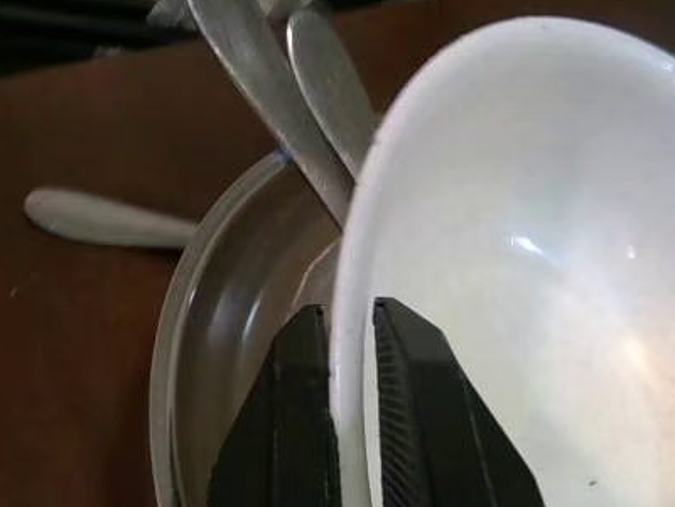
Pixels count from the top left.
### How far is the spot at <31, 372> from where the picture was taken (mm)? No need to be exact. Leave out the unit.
167

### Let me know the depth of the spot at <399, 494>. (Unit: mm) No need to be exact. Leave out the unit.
78

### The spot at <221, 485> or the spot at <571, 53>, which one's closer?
spot at <221, 485>

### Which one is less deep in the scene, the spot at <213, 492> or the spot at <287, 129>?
spot at <213, 492>

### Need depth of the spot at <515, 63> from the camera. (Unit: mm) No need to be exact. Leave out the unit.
136

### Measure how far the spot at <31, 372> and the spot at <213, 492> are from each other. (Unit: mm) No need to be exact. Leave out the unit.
117

